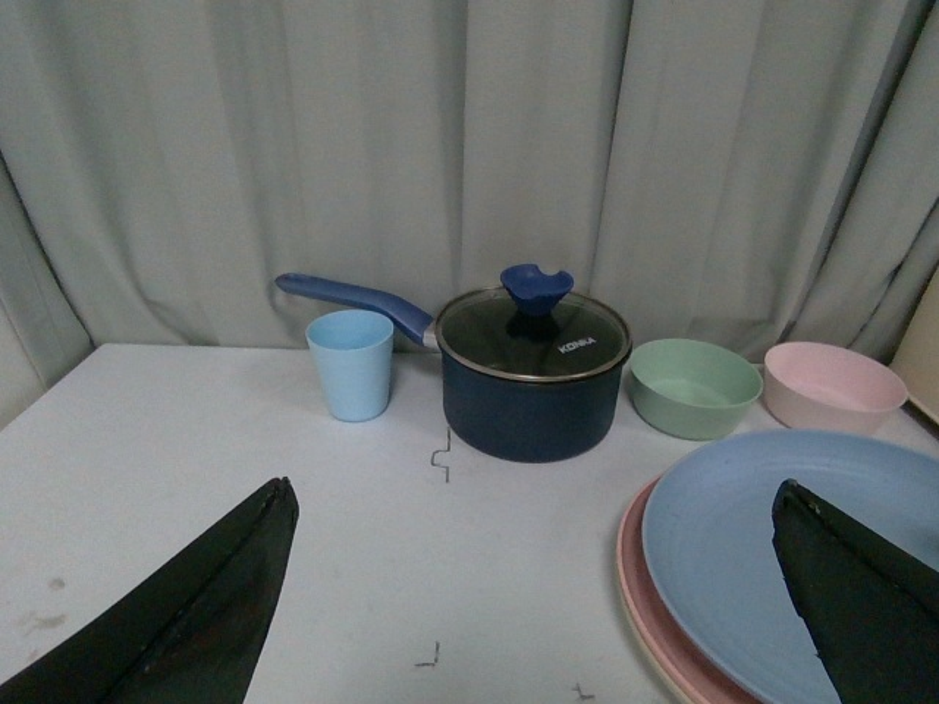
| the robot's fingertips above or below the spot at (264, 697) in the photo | above |
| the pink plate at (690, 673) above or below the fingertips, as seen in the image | below |
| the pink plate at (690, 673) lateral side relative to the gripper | right |
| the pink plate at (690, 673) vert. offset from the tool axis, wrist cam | down: 0.239 m |
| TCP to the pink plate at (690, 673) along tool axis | 0.112 m |
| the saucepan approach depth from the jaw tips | 0.307 m |
